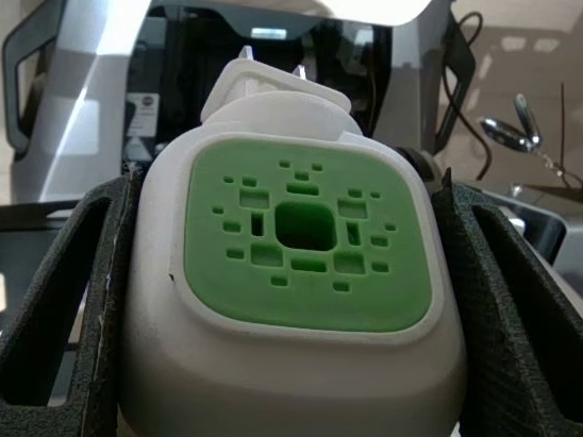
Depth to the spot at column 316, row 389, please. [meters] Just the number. 0.095
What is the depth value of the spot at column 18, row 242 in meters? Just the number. 0.419
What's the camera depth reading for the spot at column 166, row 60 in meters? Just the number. 0.823
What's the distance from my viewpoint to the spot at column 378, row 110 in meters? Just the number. 0.918
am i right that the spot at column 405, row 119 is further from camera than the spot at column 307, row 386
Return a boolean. True
